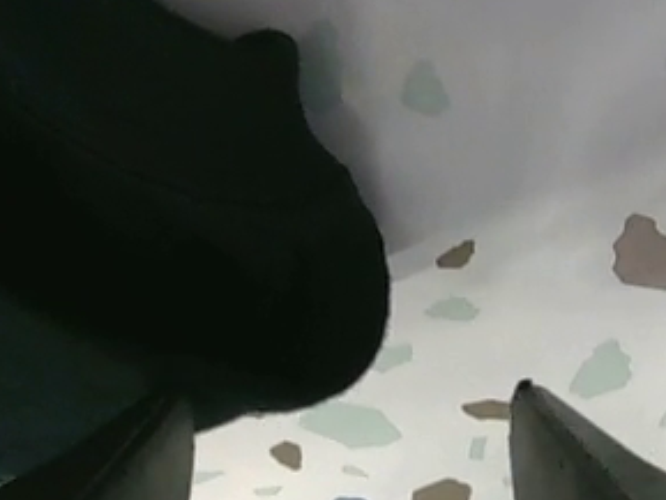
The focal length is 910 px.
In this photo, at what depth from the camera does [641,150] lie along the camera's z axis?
0.456ft

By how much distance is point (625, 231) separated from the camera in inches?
6.00

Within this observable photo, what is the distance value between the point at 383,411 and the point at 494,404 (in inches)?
0.96

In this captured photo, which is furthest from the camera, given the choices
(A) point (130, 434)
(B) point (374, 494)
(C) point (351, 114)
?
(B) point (374, 494)

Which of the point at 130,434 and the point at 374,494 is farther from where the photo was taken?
the point at 374,494

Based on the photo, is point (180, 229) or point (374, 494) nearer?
point (180, 229)

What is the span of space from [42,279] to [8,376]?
2.2 centimetres

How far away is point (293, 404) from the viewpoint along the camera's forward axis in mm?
166

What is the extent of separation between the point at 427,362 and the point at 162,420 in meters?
0.075

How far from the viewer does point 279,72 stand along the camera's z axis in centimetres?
12.9

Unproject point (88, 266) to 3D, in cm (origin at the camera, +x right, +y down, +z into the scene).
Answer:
(-4.0, 0.3, 15.1)

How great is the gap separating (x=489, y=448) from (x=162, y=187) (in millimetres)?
109

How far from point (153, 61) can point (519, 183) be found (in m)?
0.060

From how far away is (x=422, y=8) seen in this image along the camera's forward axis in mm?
124

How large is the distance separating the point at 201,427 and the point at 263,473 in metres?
0.048

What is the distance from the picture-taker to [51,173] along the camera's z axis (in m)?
0.143

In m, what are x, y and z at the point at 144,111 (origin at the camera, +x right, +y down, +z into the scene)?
(-0.027, -0.020, 0.132)

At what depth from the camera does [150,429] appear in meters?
0.119

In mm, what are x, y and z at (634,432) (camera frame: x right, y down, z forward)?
(67, 41, 199)

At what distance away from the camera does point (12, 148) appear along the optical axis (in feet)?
0.463

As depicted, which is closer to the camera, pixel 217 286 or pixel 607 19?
pixel 607 19

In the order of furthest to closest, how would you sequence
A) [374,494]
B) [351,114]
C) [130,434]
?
[374,494] > [351,114] > [130,434]

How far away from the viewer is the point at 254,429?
209 millimetres
